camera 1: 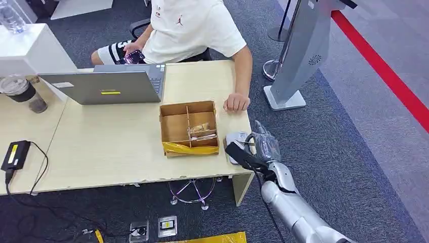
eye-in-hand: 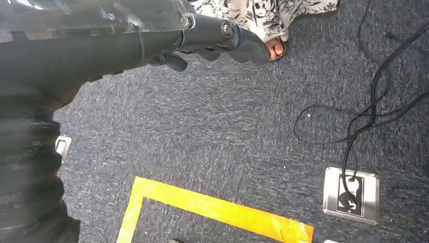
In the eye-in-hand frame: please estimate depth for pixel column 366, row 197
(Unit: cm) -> The camera is 48.7 centimeters from pixel column 366, row 197.
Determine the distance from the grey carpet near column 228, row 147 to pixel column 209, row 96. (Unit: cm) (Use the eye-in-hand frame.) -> About 19.2 centimeters apart.
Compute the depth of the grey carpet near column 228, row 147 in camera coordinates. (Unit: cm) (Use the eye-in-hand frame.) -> Roughly 65.9 centimeters from the viewpoint.
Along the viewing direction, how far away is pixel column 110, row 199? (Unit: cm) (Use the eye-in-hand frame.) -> Close to 78.7 centimeters.
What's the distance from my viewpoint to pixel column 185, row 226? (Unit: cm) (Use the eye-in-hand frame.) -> That's 64.3 centimeters.
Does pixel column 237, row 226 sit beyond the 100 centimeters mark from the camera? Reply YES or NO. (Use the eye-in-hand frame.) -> NO
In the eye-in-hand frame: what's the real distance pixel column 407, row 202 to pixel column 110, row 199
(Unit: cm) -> It's about 87.0 centimeters.
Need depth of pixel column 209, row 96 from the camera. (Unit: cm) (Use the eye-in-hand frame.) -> The camera is 73.9 centimeters from pixel column 209, row 96.
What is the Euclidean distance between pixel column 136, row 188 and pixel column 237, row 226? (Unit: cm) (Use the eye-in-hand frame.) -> Straight line: 37.8 centimeters.
